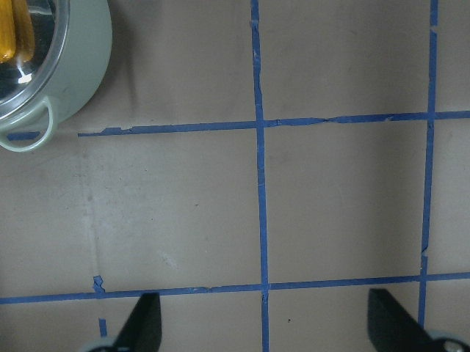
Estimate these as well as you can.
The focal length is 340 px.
**Question:** Give the horizontal offset in the image from the fingertips to the pot located at 80,67. I need it in mm. No need to be exact.
**Answer:** 179 mm left

**Question:** If the hand keeps moving straight where it points, how far until the fingertips are level with the pot located at 80,67, in mm? No need to be exact.
**Answer:** ~216 mm

**Question:** What up/down adjustment of the end effector, in its own frame, centers it on the pot located at 80,67, in mm? No need to be exact.
**Answer:** 155 mm up

